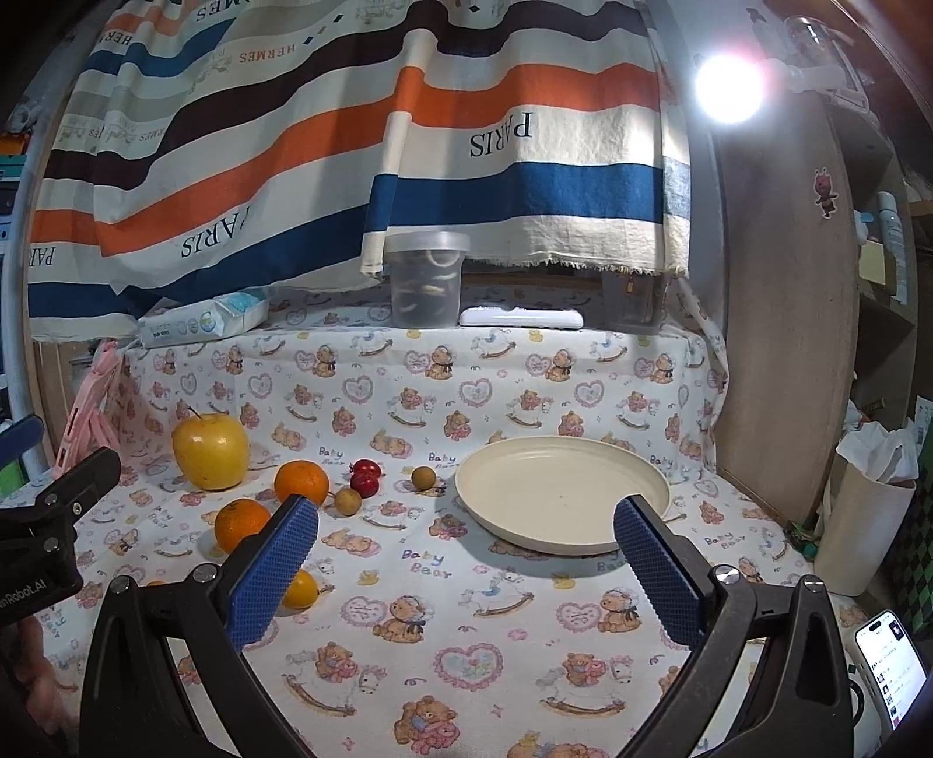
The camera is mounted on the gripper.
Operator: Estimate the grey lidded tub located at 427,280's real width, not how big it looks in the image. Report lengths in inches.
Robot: About 3.2 in
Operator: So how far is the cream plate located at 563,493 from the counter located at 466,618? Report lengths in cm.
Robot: About 16.5 cm
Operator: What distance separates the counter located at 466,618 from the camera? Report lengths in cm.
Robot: About 18.5 cm
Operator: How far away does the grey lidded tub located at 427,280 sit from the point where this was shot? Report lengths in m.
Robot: About 0.373 m
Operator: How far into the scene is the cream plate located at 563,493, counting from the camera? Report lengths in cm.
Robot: About 31.6 cm
